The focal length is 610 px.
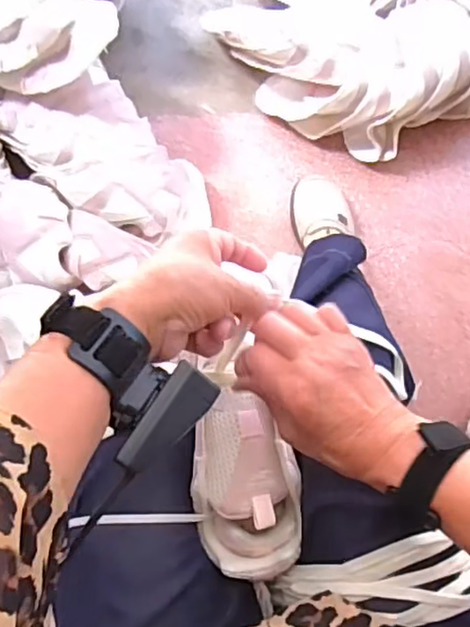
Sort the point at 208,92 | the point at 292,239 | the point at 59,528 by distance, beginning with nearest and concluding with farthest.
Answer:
the point at 59,528 < the point at 292,239 < the point at 208,92

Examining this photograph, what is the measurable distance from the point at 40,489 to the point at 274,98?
0.852m

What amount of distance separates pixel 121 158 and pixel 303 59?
0.294 metres

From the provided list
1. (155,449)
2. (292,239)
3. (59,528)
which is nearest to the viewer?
(59,528)

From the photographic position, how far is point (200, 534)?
1.474 feet

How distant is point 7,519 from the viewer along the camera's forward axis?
0.240m

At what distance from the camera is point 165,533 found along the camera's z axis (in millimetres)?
426

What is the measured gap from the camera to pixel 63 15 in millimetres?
793

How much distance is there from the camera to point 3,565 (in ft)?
0.756

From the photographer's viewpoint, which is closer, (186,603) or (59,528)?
(59,528)

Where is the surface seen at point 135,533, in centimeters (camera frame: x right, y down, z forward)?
(-7.0, 15.7, 41.9)

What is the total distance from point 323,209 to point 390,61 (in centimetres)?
20.6

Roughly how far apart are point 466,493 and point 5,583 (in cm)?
22.6

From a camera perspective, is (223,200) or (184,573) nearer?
(184,573)

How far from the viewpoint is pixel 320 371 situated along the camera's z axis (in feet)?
1.145

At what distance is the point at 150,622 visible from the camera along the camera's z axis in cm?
40.0

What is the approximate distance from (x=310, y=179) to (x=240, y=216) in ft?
0.387

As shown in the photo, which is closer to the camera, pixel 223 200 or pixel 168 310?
pixel 168 310

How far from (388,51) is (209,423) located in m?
0.647

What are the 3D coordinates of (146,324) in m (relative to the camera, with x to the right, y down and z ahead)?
(-0.047, 0.008, 0.341)

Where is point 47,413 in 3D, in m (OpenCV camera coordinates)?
(-0.085, 0.047, 0.285)

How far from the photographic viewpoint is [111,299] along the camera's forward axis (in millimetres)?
331

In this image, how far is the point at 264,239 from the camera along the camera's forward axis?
0.954 m
